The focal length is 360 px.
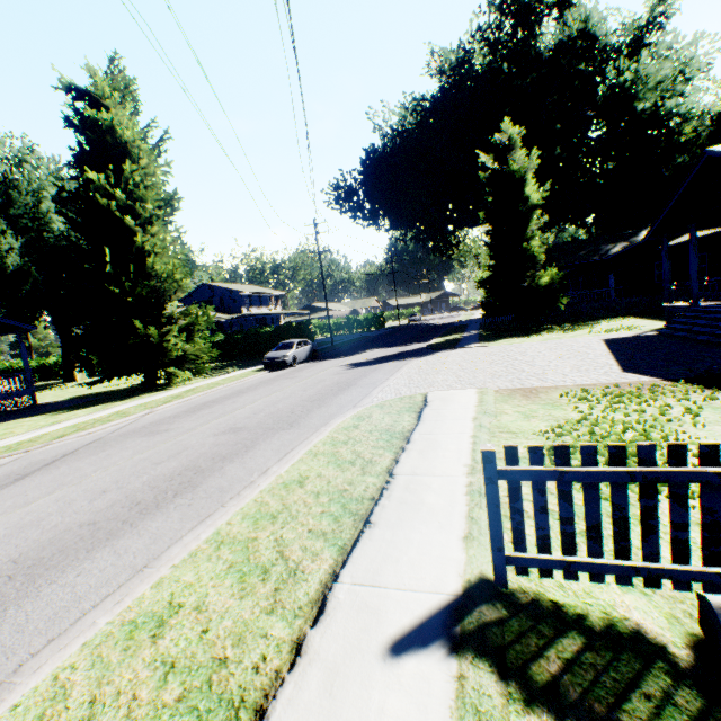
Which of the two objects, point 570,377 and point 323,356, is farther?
point 323,356

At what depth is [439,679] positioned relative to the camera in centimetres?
242

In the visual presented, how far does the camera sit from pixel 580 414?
7336 mm

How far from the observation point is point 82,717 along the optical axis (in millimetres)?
2492

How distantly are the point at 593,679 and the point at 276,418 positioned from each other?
8.83 m

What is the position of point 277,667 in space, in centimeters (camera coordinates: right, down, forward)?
(-61, 226, 266)

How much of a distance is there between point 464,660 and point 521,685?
383 mm

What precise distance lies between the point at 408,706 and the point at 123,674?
220 cm

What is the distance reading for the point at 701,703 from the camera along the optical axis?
2.42 meters

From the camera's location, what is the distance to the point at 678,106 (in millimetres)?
35750

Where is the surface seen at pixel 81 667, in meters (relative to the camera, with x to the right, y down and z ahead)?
(-2.23, 2.46, 2.89)

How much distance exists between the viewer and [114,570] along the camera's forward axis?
4.29m

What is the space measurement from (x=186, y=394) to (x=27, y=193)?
1039 inches

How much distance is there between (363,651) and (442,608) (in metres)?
0.72

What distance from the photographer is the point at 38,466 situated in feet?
28.9

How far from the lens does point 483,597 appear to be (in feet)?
9.98

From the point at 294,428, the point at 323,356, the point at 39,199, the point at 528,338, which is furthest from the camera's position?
the point at 39,199

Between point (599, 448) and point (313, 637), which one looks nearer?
point (313, 637)

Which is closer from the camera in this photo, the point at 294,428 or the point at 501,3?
the point at 294,428

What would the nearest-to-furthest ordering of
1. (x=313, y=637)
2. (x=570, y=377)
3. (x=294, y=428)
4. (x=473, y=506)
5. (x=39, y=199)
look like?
1. (x=313, y=637)
2. (x=473, y=506)
3. (x=294, y=428)
4. (x=570, y=377)
5. (x=39, y=199)

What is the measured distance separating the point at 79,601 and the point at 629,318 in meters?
29.7

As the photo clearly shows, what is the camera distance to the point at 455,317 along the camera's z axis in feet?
222

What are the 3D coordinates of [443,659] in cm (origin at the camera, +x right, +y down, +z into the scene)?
(59, 212, 255)
